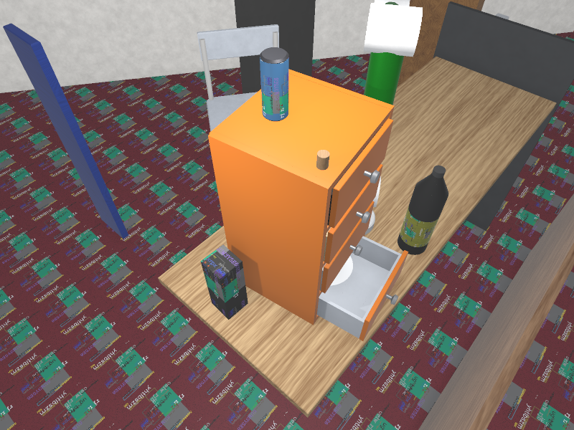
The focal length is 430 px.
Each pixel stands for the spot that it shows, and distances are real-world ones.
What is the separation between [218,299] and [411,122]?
1065 millimetres

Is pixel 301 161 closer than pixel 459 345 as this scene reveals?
Yes

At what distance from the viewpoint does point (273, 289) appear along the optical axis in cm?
112.9

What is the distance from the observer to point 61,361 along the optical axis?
1944 millimetres

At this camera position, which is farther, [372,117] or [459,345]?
[459,345]

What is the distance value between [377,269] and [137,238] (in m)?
1.597

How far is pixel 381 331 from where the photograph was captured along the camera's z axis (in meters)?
2.041

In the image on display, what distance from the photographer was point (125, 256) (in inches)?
91.12

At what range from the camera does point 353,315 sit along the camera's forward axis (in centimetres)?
104.5

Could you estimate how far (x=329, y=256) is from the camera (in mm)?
922

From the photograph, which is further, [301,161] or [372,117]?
[372,117]

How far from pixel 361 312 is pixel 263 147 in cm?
56.5

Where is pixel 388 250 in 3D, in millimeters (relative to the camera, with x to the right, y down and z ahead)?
(276, 97, 1171)

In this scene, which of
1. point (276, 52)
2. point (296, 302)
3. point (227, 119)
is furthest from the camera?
point (296, 302)

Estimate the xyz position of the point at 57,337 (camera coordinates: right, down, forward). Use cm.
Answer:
(-108.0, 57.4, 201.9)

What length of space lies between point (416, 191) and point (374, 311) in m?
0.337

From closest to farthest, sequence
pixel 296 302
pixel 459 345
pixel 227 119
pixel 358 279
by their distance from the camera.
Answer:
1. pixel 227 119
2. pixel 296 302
3. pixel 358 279
4. pixel 459 345

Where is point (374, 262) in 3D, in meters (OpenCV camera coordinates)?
(0.252, 0.138, 1.243)

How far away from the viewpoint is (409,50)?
33.51 inches

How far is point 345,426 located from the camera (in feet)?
5.807

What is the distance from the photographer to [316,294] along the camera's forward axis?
1.021 meters

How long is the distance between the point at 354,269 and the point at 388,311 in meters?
0.149

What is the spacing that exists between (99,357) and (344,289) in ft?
4.415
